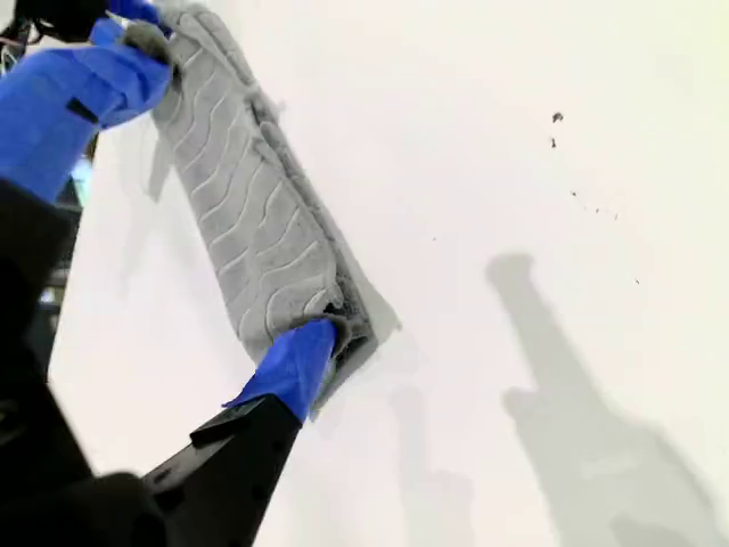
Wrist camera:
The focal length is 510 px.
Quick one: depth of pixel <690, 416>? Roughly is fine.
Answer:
around 15 centimeters
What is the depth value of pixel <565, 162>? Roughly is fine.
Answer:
around 18 centimeters
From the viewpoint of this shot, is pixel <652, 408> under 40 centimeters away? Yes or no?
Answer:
yes
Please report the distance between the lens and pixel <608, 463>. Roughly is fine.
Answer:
around 17 centimeters
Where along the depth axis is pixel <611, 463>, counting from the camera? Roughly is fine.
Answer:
around 16 centimeters
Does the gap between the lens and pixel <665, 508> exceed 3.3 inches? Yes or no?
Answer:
yes
